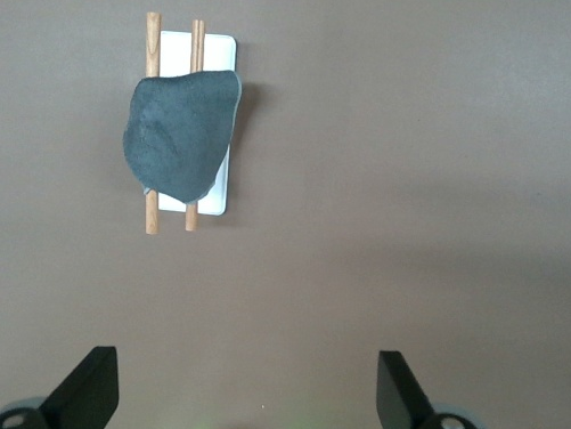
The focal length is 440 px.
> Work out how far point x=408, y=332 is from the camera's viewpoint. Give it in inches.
About 25.7 in
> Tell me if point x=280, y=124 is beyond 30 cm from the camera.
Yes
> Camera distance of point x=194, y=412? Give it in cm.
About 70.2 cm
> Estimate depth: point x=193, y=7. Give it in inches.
About 22.4 in
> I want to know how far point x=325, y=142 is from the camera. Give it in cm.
About 59.8 cm
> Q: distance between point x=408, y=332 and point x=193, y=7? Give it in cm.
About 54.2 cm
